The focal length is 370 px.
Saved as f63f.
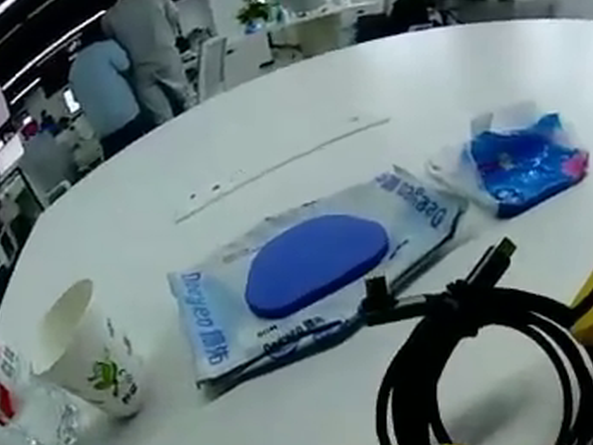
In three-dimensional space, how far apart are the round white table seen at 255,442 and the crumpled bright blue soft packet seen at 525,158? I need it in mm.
Approximately 310 mm
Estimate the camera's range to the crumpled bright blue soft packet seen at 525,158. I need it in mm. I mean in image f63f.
Approximately 278 mm
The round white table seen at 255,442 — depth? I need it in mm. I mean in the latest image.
Approximately 178 mm
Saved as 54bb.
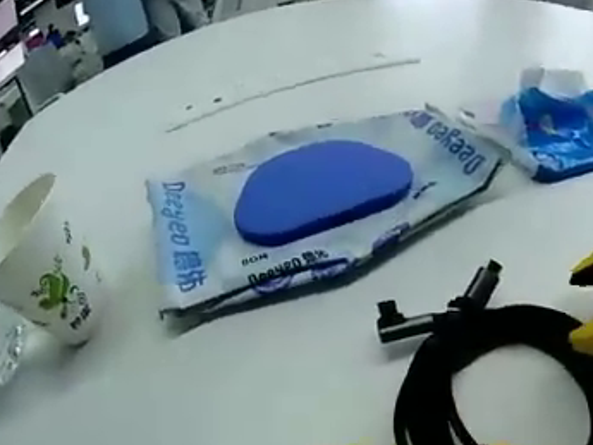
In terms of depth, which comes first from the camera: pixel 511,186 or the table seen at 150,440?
The table seen at 150,440
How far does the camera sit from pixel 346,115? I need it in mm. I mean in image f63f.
Approximately 498 mm
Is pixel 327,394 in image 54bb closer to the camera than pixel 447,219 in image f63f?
Yes
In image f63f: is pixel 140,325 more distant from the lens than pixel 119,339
Yes
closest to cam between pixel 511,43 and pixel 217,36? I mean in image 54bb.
Pixel 511,43
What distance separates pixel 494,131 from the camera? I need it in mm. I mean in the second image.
Approximately 239 mm
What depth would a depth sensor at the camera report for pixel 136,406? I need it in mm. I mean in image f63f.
Approximately 222 mm
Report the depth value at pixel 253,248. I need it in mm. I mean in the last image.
Approximately 200 mm
